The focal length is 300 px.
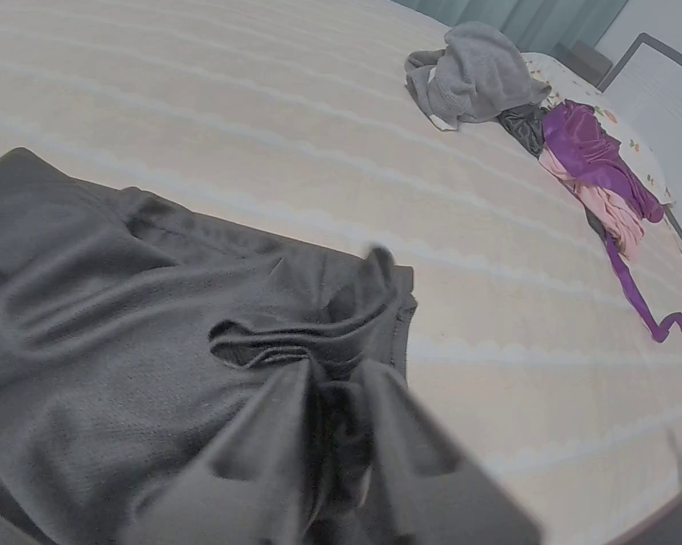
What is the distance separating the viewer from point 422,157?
29.0cm

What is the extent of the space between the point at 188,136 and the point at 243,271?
139 millimetres

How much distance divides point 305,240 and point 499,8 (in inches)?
63.05

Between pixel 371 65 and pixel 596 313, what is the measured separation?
0.445 meters

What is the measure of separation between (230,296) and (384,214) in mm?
140

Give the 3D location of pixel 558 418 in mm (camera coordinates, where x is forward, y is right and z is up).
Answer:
(193, 166, -121)

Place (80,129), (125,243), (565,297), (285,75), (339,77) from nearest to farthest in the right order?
(125,243), (80,129), (565,297), (285,75), (339,77)

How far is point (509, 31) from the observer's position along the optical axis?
40.84 inches

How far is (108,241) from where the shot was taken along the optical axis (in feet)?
0.388

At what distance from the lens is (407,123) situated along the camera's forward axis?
316 mm

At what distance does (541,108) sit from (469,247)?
0.408 m

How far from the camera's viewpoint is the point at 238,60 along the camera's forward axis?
0.278 meters

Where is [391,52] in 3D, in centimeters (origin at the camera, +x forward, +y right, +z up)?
(43.9, 9.5, 39.3)

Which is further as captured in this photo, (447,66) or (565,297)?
(447,66)

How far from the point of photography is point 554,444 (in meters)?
0.182

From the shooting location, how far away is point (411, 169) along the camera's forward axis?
0.274 meters

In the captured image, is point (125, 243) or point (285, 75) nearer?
point (125, 243)

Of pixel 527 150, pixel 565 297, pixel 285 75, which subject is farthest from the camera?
pixel 527 150

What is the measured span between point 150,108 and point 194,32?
19.4cm

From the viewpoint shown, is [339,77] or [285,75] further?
[339,77]

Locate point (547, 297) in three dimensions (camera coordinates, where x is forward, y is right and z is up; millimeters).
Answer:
(251, 196, -30)

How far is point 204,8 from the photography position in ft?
1.087

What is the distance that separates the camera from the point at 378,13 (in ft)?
1.985
